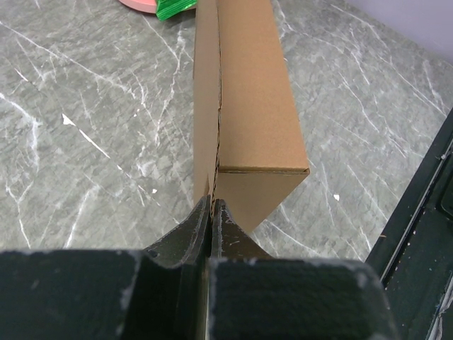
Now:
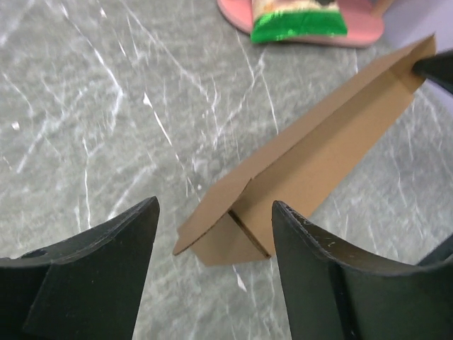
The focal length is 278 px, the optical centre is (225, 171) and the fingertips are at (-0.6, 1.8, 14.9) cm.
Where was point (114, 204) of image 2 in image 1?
[64, 244]
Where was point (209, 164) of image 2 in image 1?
[157, 163]
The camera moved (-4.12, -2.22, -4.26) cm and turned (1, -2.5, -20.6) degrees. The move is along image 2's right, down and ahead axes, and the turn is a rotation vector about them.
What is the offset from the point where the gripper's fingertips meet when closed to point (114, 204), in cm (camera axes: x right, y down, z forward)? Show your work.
In image 1: (64, 244)
Lens distortion: small
With the camera's turn undone = (64, 244) rotated by (-1, 2.5, 20.6) degrees = (63, 189)
Disparity in x = 63 - 114 = -51 px
Pixels from centre = 63 - 225 = -162 px
Depth = (focal length * move right - pixels from centre * move ahead) / disparity = (278 * (-4.12) - (-162) * (-4.26)) / (-51) = (-1145.36 - 690.12) / (-51) = -1835.48 / (-51) = 36.0 cm
Right of the camera = (x - centre x) * depth / focal length = (114 - 225) * 36.0 / 278 = -14.4 cm
Down from the camera = (y - centre y) * depth / focal length = (204 - 171) * 36.0 / 278 = 4.3 cm
From the fingertips = (right, down, depth) - fingertips = (-14.4, 4.3, 36.0) - (-0.6, 1.8, 14.9) = (-13.8, 2.5, 21.1) cm
Between the fingers? no
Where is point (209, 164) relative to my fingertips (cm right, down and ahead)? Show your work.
In image 1: (157, 163)
Lens distortion: small
With the camera's turn undone = (157, 163) rotated by (-1, 2.5, 20.6) degrees = (176, 147)
Disparity in x = 176 - 209 = -33 px
Pixels from centre = 176 - 225 = -49 px
Depth = (focal length * move right - pixels from centre * move ahead) / disparity = (278 * (-4.12) - (-49) * (-4.26)) / (-33) = (-1145.36 - 208.74) / (-33) = -1354.1 / (-33) = 41.0 cm
Right of the camera = (x - centre x) * depth / focal length = (209 - 225) * 41.0 / 278 = -2.4 cm
Down from the camera = (y - centre y) * depth / focal length = (164 - 171) * 41.0 / 278 = -1.0 cm
From the fingertips = (right, down, depth) - fingertips = (-2.4, -1.0, 41.0) - (-0.6, 1.8, 14.9) = (-1.8, -2.8, 26.1) cm
Between the fingers? no
